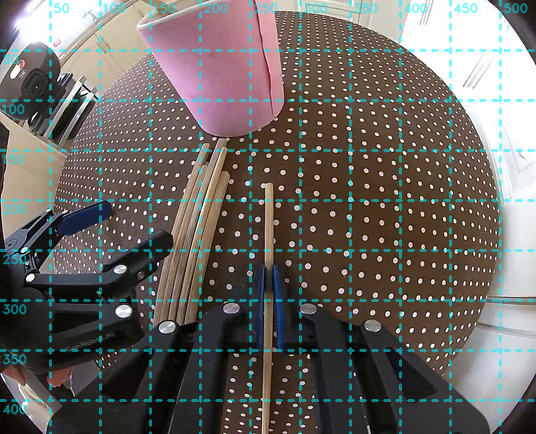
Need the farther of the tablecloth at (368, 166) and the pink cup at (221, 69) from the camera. the tablecloth
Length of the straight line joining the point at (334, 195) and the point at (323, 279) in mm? 63 millimetres
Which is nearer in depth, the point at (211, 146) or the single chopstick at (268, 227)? the single chopstick at (268, 227)
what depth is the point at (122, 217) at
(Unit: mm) 174 millimetres
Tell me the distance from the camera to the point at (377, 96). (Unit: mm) 172 millimetres
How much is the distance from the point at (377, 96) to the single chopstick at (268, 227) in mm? 182 millimetres
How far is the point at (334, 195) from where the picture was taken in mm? 154 millimetres
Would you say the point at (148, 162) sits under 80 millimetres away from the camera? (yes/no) no
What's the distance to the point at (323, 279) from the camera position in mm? 140 millimetres
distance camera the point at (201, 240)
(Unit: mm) 150 millimetres
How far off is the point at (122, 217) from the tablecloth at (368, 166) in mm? 235 millimetres
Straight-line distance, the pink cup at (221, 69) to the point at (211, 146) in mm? 79 millimetres
